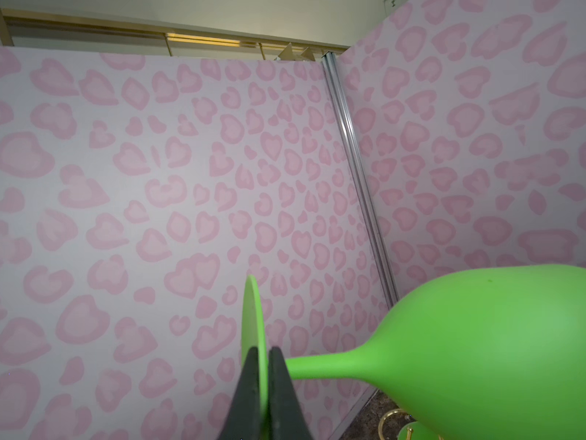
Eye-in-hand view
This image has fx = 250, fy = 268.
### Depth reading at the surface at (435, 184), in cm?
~73.6cm.

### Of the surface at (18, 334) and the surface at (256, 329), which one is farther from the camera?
The surface at (18, 334).

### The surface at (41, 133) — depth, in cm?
~35.5cm.

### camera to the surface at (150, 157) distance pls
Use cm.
~46.5cm.

